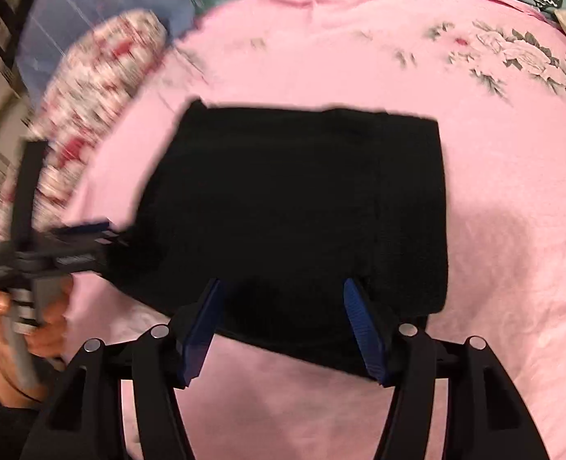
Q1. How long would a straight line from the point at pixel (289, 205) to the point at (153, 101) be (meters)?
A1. About 0.433 metres

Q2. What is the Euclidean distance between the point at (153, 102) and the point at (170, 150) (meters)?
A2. About 0.276 metres

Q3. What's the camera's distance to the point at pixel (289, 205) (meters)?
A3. About 0.171 metres

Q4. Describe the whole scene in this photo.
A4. A folded piece of dark fabric lies on a bed covered with a pink floral sheet, with gripper jaws in the foreground. At the left, a hand holds another gripper-like device that reaches toward the fabric. Some floral fabric and a blue-grey item are blurry in the upper left.

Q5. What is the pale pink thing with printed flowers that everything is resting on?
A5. A pink floral bedsheet

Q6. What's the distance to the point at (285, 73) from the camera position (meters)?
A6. About 0.280 metres

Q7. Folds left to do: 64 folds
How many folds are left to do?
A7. There are 64 folds left to do.

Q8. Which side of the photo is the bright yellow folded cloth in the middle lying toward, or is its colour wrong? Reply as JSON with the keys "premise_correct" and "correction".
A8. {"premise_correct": false, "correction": "The folded cloth in the middle is black, not bright yellow."}

